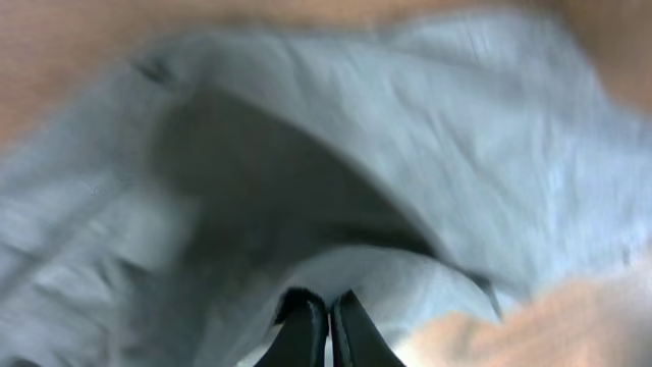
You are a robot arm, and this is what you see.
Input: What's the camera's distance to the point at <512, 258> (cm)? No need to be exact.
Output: Estimated at 28 centimeters.
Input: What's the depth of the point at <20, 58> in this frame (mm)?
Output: Roughly 217 millimeters.
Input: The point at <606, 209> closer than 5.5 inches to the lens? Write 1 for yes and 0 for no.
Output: 0
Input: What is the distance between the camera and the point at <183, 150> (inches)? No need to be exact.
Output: Roughly 9 inches from the viewpoint.
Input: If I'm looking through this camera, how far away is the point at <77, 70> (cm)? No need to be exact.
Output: I'd estimate 22 centimeters.
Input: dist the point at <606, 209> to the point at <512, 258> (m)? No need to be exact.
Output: About 0.11 meters apart.
